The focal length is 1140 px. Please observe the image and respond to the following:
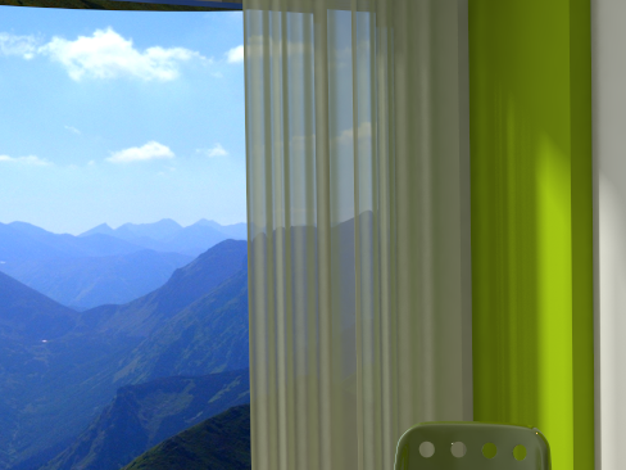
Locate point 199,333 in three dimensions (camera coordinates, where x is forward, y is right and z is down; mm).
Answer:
(11045, -1100, 955)

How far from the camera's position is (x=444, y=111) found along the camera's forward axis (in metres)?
5.26

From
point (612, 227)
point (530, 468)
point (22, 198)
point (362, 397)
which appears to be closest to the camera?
point (530, 468)

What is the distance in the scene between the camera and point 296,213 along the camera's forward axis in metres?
5.03

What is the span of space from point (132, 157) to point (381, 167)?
245 inches

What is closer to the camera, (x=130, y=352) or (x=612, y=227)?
(x=612, y=227)

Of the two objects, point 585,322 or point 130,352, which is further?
point 130,352

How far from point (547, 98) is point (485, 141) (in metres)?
0.57

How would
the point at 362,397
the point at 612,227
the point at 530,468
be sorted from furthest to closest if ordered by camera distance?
the point at 362,397 > the point at 612,227 > the point at 530,468

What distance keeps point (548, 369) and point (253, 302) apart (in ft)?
4.27

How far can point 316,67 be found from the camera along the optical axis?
16.7 feet

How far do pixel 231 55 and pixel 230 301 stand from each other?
236cm

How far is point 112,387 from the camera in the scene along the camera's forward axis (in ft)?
35.9

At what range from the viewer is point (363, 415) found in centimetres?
512

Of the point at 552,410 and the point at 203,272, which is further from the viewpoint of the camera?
the point at 203,272

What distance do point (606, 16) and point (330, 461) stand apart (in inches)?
87.3

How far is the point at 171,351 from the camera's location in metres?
11.0

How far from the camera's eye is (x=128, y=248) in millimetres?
11014

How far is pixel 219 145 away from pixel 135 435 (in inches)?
115

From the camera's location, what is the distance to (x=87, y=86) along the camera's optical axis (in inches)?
433

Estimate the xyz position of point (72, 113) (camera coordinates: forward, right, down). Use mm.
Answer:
(10950, -2275, -1141)

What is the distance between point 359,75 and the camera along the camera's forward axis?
203 inches

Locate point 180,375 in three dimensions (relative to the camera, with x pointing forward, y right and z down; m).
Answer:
(11.02, -1.29, 1.36)
